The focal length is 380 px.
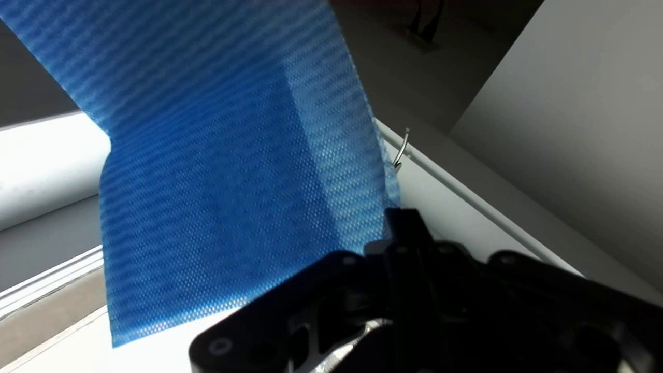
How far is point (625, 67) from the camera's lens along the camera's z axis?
1.443 ft

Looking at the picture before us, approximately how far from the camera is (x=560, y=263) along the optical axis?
1.458 ft

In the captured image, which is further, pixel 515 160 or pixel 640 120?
pixel 515 160

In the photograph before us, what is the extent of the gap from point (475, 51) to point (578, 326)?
3.331 ft

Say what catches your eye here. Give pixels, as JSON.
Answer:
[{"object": "towel", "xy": [222, 171]}]

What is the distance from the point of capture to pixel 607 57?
1.463 ft

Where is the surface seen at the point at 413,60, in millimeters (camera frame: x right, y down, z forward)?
(160, -260, 768)

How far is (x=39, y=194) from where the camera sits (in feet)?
1.067

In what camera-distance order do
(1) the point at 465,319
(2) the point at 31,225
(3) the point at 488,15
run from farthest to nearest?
(3) the point at 488,15 > (2) the point at 31,225 > (1) the point at 465,319

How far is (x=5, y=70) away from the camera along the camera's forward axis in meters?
0.334

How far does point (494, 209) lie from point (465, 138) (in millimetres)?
153

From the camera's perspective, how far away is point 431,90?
2.251ft

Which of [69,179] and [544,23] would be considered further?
[544,23]

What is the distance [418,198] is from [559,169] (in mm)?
201

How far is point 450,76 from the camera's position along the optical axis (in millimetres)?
783

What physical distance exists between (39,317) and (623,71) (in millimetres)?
647

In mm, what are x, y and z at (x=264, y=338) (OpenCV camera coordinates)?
(-16, 35, 88)

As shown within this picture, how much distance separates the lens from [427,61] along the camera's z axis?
0.791m
